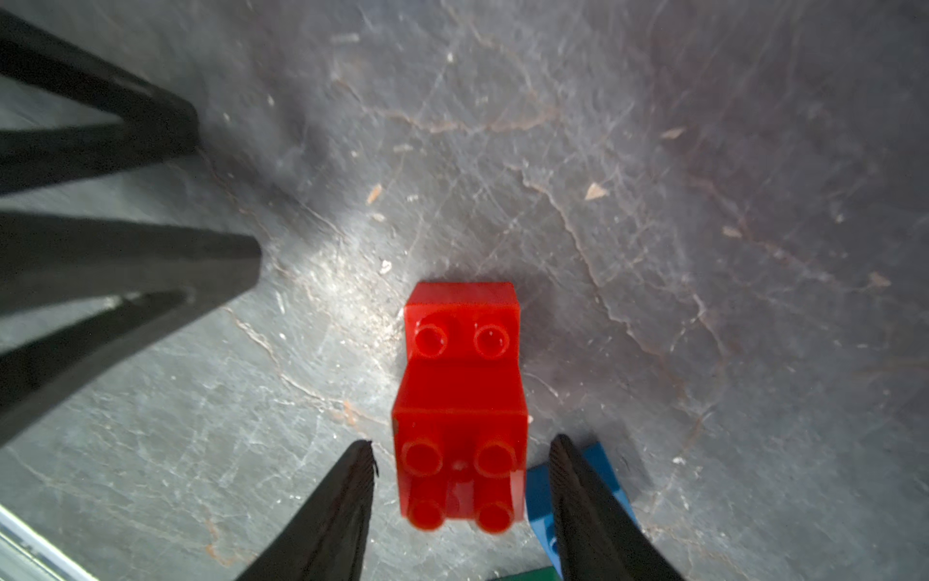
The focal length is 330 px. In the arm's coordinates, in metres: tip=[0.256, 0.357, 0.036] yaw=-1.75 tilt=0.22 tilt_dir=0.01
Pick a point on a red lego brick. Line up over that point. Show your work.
Red lego brick: pixel (459, 406)
Spot straight below the gripper: (459, 467)
Error right in the picture ≈ 0.000 m
Error up in the picture ≈ 0.022 m
Picture right, in the arm's axes = (cos(yaw), sin(yaw)) = (cos(-1.75), sin(-1.75)) = (-0.178, -0.984)
Picture up, in the arm's axes = (-sin(yaw), cos(yaw)) = (0.984, -0.178)
Move = error right × picture right + error up × picture up = 0.000 × (-0.178, -0.984) + 0.022 × (0.984, -0.178) = (0.022, -0.004) m
New position = tip + move = (0.256, 0.357) + (0.022, -0.004) = (0.278, 0.353) m
Length of the move = √(0.022² + (-0.004)²) = 0.022 m
Lined up already (within 0.02 m)? 0.022 ≥ 0.02, so no
